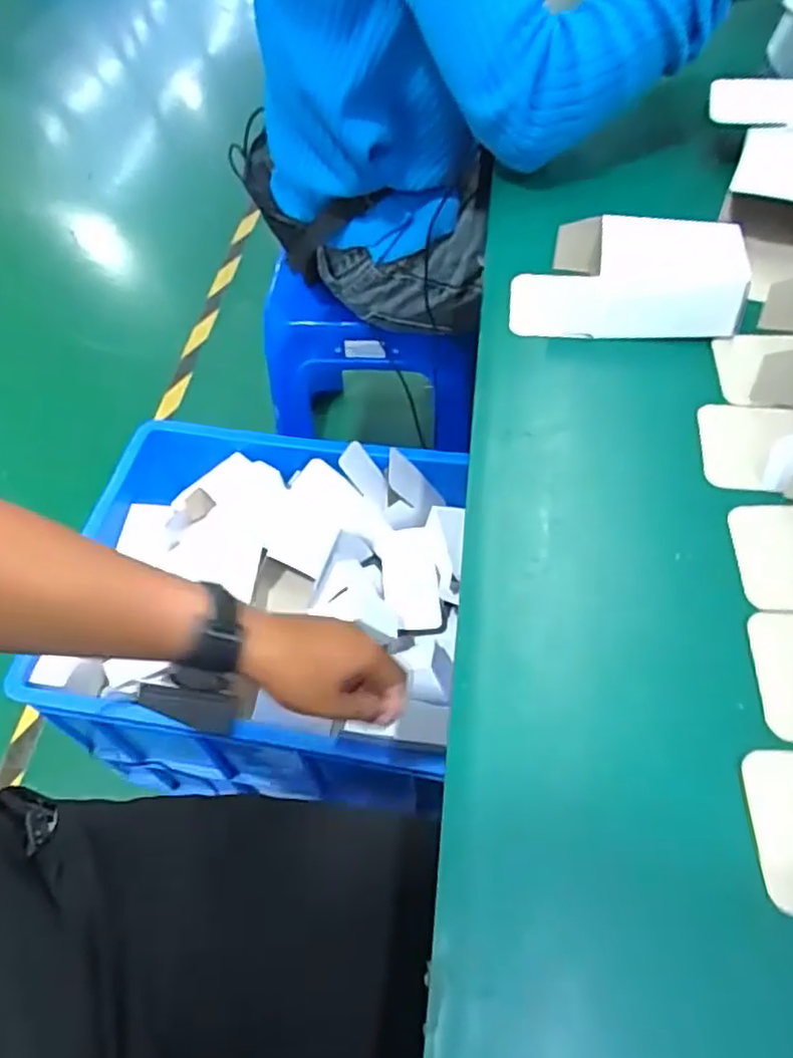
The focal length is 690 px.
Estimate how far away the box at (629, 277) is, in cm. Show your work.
Endpoints: (510, 283), (750, 283)
Physical size ≈ 16.2 cm
Apparent size = 750 - 510 = 240 px
Depth = focal length * physical size / apparent size = 690 * 16.2 / 240 = 46.6 cm
